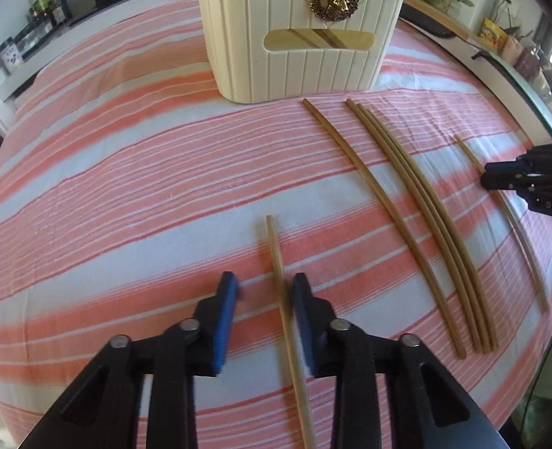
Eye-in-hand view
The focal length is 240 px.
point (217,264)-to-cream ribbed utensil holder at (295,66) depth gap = 27 mm
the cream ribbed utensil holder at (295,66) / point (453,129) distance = 184 mm
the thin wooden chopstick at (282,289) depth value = 122 mm
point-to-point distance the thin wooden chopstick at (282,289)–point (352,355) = 63 mm
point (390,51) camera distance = 241 mm
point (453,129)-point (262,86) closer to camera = Point (262,86)
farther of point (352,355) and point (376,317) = Point (376,317)
